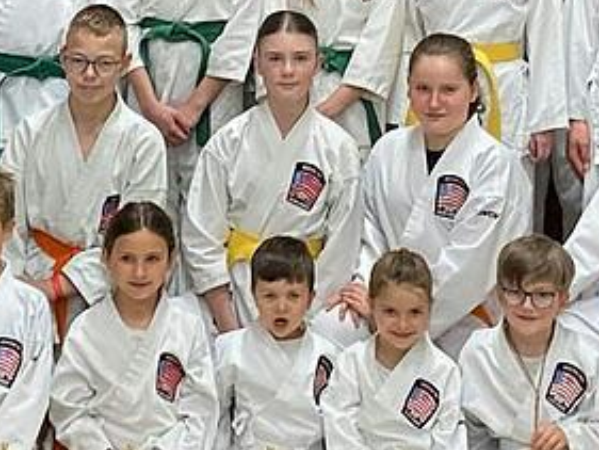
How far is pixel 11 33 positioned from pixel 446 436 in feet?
5.94

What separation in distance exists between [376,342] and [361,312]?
1.09 ft

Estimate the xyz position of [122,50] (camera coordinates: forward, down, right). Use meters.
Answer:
(5.38, -0.46, -0.46)

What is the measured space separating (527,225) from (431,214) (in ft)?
0.95

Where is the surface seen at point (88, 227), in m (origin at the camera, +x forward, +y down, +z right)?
(5.47, 0.01, -0.56)

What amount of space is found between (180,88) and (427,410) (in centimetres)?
146

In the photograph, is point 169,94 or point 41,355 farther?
point 169,94

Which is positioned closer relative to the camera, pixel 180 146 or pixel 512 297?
pixel 512 297

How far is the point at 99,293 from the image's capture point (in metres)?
5.36

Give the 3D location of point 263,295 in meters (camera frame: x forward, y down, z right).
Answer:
(5.01, 0.17, -0.09)

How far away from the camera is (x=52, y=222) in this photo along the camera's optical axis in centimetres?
548

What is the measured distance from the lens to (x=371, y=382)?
16.1 feet

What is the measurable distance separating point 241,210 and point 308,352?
1.95 feet

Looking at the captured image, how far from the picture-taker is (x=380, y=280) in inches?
192

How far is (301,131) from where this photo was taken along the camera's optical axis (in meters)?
5.48

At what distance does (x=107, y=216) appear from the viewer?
5477mm

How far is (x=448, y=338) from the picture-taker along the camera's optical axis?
5498 millimetres

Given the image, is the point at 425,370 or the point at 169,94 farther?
the point at 169,94

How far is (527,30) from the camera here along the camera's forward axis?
583 cm

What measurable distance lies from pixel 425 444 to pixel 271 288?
522 mm

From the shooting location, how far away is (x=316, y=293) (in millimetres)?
5446
